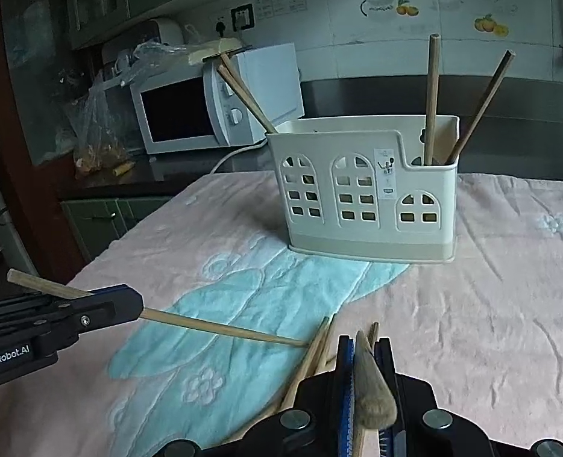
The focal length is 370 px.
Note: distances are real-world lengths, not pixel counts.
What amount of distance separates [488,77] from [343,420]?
1102 millimetres

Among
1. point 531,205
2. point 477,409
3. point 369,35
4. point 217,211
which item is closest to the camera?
point 477,409

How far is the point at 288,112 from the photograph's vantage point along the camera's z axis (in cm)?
106.1

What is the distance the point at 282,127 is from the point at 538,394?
36.5cm

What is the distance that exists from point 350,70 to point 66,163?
108.8 cm

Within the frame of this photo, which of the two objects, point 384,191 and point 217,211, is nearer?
point 384,191

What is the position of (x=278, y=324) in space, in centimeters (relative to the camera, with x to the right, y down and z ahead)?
(-0.5, 8.9, 33.9)

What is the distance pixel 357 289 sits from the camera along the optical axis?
357mm

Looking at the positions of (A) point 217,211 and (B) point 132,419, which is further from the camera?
(A) point 217,211

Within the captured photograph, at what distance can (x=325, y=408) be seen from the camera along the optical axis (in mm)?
77

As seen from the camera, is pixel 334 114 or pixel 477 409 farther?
pixel 334 114

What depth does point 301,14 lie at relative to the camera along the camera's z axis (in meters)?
1.053

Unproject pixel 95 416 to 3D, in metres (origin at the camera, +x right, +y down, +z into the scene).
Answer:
(-0.180, 0.163, 0.278)

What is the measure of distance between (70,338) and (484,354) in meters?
0.282

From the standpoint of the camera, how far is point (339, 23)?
40.17 inches

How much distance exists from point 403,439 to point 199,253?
0.447 meters

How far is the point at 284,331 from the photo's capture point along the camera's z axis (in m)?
0.328

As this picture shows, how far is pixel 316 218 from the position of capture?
40.7cm

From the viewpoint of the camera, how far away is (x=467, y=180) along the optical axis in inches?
20.28

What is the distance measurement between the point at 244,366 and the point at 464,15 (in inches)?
41.39

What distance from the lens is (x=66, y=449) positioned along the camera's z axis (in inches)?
9.76

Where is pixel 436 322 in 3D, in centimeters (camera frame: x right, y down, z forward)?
(13.1, 8.1, 29.0)

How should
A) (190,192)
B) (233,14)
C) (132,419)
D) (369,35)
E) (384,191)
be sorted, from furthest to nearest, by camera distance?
(233,14) → (369,35) → (190,192) → (384,191) → (132,419)
